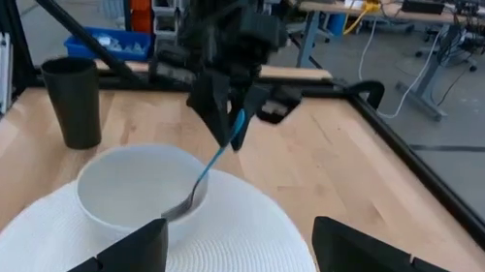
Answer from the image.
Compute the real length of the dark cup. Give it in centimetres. 14.0 centimeters
